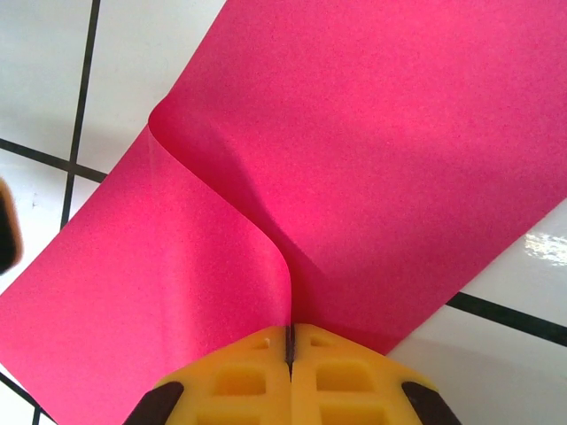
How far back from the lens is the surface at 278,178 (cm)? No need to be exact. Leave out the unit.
9
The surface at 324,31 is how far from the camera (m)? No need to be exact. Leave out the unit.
0.09
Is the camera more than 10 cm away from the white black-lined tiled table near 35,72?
yes
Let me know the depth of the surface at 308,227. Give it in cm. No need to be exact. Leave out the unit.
9
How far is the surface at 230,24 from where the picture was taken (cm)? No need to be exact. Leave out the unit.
10
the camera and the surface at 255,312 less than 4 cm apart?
no
